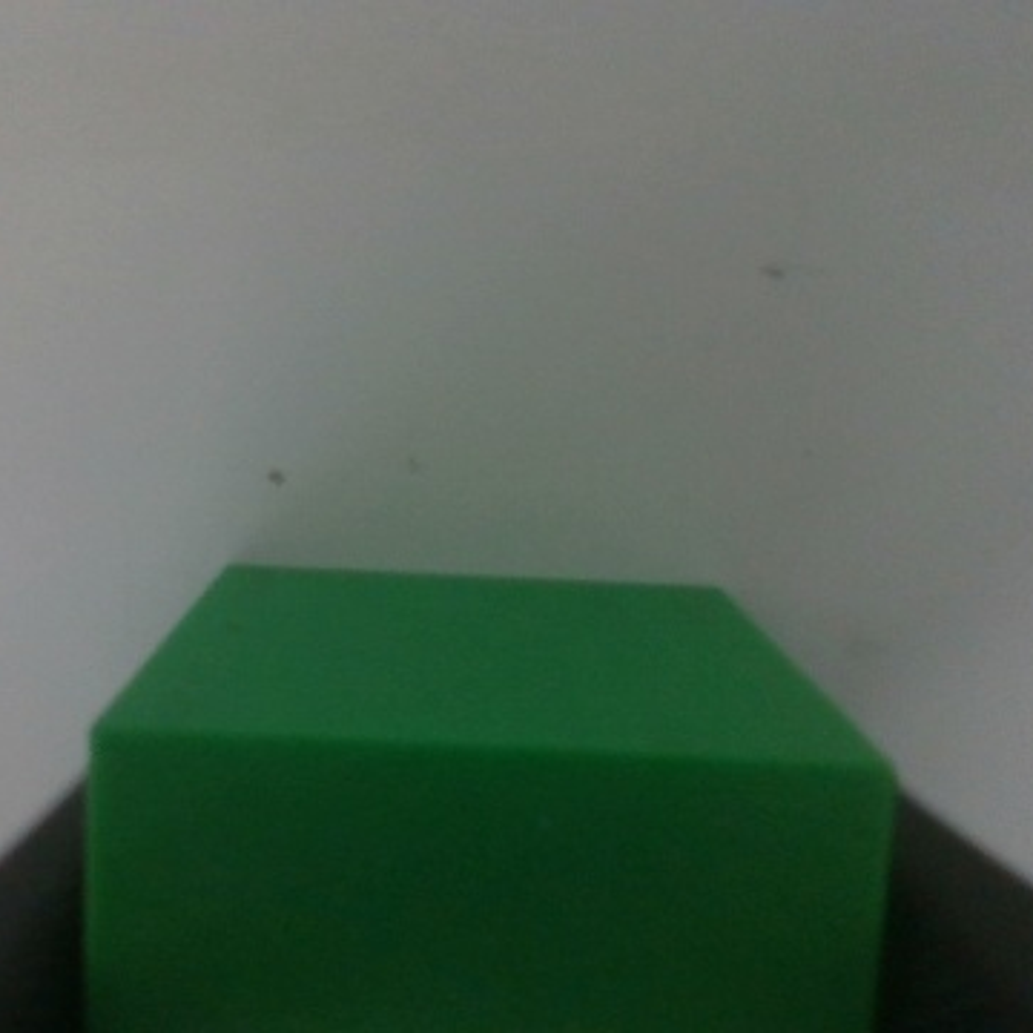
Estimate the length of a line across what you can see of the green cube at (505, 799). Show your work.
Physical size ≈ 5.4 cm
Edge pixels: (90, 799), (893, 799)
Size in pixels = 893 − 90 = 803 px
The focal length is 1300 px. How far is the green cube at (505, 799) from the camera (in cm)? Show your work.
Depth = focal length × physical size / size in pixels = 1300 × 5.4 / 803 = 8.7 cm
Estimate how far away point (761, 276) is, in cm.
13.2
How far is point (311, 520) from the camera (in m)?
0.136
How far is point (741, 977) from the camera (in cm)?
8.8
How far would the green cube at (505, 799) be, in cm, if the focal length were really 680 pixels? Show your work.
Depth = focal length × physical size / size in pixels = 680 × 5.4 / 803 = 4.6 cm
